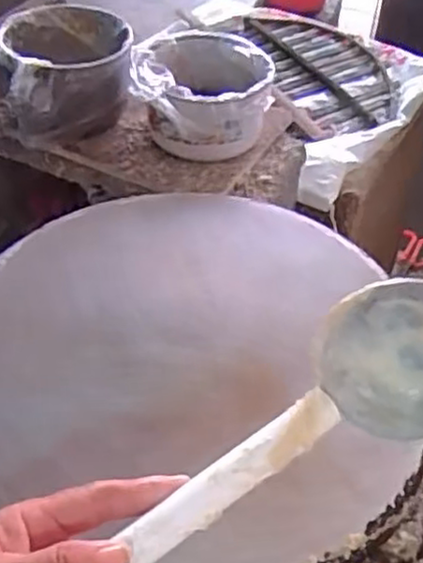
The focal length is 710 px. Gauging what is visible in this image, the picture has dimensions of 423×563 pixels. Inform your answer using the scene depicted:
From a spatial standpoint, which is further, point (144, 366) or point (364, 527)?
point (144, 366)

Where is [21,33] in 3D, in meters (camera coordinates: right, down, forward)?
(-0.226, -0.297, 0.866)

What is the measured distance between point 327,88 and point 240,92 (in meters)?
0.453

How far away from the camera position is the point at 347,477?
0.504m

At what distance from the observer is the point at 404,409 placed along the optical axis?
395 millimetres

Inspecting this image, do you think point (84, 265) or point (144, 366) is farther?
point (84, 265)

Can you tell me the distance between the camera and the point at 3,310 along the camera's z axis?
1.958ft

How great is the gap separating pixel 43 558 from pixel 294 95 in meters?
1.001

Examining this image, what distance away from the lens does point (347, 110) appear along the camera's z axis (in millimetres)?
1131

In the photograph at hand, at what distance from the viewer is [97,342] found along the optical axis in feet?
1.853

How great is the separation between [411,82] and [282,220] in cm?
57.7

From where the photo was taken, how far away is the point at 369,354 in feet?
1.278

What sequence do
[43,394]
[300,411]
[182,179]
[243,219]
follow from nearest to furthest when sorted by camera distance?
[300,411], [43,394], [243,219], [182,179]

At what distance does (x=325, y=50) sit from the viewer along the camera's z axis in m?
1.255

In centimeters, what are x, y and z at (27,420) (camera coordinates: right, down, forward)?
(-13.2, 10.0, 51.9)

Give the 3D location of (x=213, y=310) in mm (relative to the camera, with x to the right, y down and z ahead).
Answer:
(2, 23, 586)

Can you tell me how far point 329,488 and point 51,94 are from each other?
0.517 meters

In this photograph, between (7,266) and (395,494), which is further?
(7,266)

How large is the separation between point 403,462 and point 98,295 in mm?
278

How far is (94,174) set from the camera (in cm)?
83.0

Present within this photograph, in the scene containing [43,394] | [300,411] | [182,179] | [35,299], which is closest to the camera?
[300,411]

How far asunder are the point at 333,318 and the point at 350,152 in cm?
67.2

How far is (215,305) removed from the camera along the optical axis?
1.938ft
